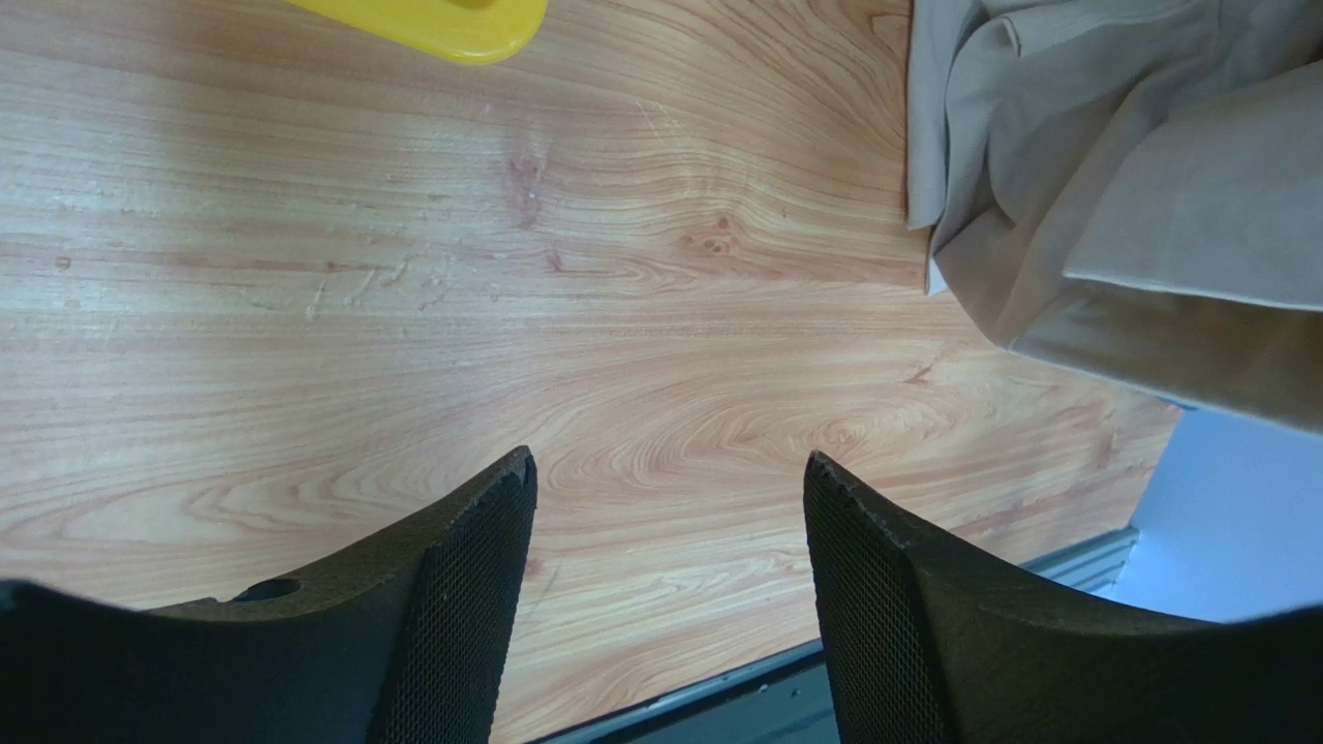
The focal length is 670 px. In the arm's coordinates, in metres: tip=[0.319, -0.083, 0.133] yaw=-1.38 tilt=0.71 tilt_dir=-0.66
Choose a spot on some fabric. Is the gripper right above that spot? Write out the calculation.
Fabric: at (1086, 75)
Where the gripper would land: (483, 308)
Error right in the picture ≈ 0.283 m
Error up in the picture ≈ 0.079 m
Picture right, in the arm's axes = (cos(yaw), sin(yaw)) = (cos(-1.38), sin(-1.38)) = (0.190, -0.982)
Picture up, in the arm's axes = (-sin(yaw), cos(yaw)) = (0.982, 0.190)
Move = error right × picture right + error up × picture up = 0.283 × (0.190, -0.982) + 0.079 × (0.982, 0.190) = (0.131, -0.263) m
Goal = tip + move = (0.319, -0.083) + (0.131, -0.263) = (0.450, -0.346) m
Length of the move = √(0.131² + (-0.263)²) = 0.294 m
Lined up (within 0.02 m)? 0.294 ≥ 0.02, so no
